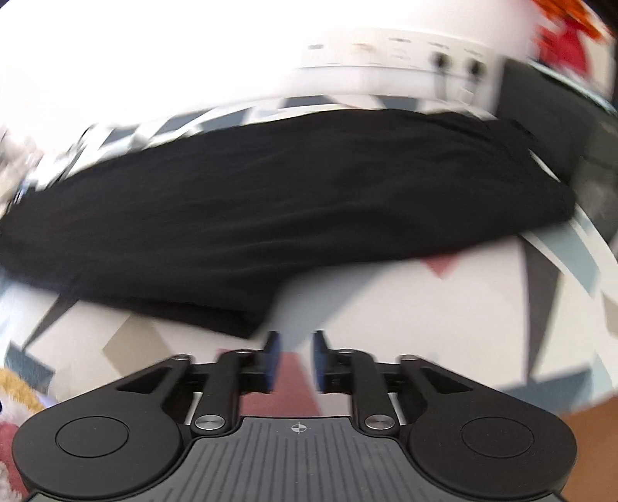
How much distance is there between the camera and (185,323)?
195 millimetres

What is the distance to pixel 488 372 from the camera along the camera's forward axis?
0.153 meters

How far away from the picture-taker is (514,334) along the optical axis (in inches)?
6.48

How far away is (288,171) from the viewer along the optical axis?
29.2cm

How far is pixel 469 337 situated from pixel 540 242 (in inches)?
6.14

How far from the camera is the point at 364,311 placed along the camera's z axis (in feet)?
0.641

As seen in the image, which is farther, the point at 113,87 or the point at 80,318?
the point at 113,87

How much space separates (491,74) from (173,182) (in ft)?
2.136

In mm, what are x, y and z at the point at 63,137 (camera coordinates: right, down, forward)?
(-655, -371, 555)

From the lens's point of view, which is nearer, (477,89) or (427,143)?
(427,143)

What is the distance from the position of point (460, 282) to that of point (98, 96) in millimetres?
801

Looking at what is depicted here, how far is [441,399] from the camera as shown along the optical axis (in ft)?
0.199

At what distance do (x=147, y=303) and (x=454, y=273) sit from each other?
0.803 ft

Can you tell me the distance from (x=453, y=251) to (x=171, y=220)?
0.868ft

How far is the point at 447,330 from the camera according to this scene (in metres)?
0.178

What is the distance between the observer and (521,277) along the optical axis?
19.5 cm

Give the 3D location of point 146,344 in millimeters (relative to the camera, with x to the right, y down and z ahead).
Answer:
(-110, 57, 189)

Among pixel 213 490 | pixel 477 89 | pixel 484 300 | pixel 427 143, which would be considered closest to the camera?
pixel 213 490

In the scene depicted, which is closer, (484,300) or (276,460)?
(276,460)

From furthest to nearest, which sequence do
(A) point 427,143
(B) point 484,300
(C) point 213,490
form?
(A) point 427,143 → (B) point 484,300 → (C) point 213,490

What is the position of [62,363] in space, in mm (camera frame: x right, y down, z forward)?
(-201, 82, 178)

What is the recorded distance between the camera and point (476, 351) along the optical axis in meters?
0.164

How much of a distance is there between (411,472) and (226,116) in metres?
0.565
